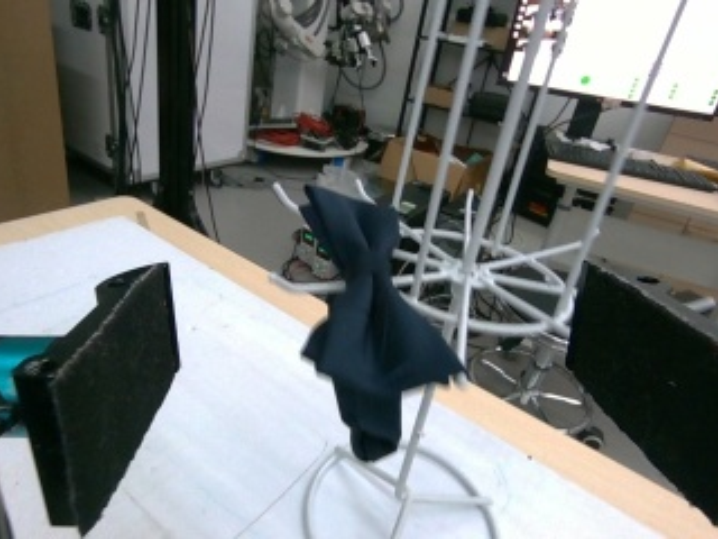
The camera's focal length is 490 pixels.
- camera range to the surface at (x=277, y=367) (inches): 18.0
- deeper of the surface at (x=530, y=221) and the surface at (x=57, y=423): surface at (x=530, y=221)
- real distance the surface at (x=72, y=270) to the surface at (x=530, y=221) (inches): 99.7
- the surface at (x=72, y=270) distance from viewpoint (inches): 21.0
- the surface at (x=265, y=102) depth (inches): 119.4
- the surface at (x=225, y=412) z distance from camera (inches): 15.7
